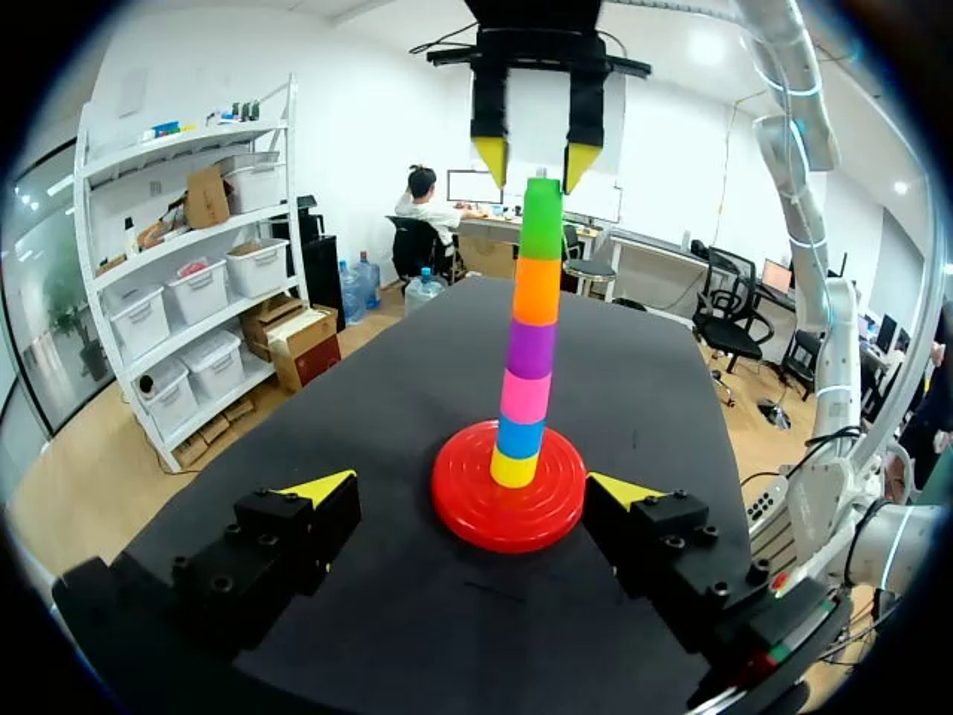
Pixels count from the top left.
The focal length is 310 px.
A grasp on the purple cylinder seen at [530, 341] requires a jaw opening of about 33 mm.
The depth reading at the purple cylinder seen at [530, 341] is 231 mm.
